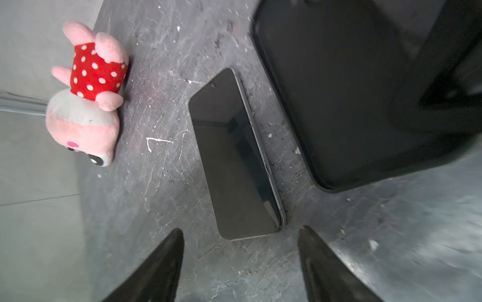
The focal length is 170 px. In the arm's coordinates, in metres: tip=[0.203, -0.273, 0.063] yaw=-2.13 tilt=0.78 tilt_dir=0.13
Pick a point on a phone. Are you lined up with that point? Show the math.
Phone: at (243, 192)
Going straight down, the gripper lands at: (275, 215)
Error right in the picture ≈ -0.031 m
Error up in the picture ≈ 0.015 m
Picture right, in the arm's axes = (cos(yaw), sin(yaw)) = (cos(-2.13), sin(-2.13)) = (-0.531, -0.848)
Picture up, in the arm's axes = (-sin(yaw), cos(yaw)) = (0.848, -0.531)
Move = error right · picture right + error up · picture up = -0.031 · (-0.531, -0.848) + 0.015 · (0.848, -0.531) = (0.029, 0.018) m
Goal = tip + move = (0.203, -0.273) + (0.029, 0.018) = (0.232, -0.255) m
Distance to move = √(0.029² + 0.018²) = 0.034 m
Lined up (within 0.02 m)? 0.034 ≥ 0.02, so no
